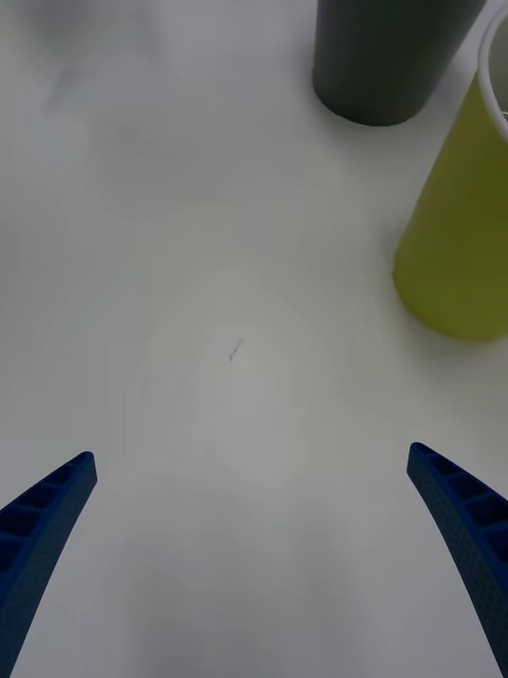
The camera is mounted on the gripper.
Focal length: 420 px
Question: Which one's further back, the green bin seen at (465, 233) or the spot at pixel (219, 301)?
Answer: spot at pixel (219, 301)

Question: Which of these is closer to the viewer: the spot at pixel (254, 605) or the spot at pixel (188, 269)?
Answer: spot at pixel (254, 605)

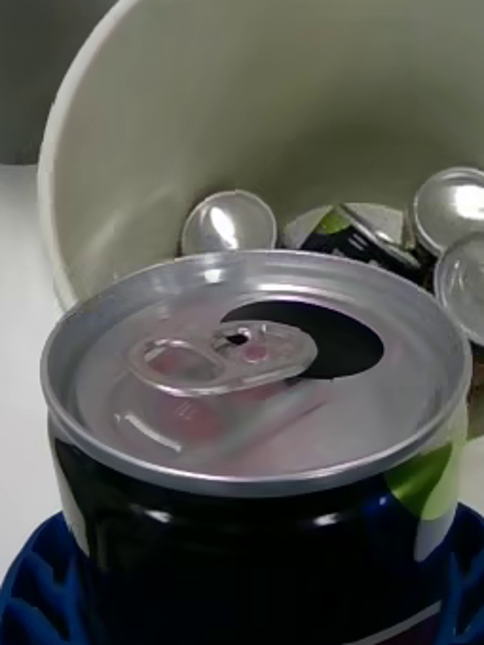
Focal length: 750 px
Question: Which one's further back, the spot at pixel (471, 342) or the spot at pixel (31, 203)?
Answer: spot at pixel (31, 203)

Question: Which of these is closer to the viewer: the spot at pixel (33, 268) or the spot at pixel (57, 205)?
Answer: spot at pixel (57, 205)

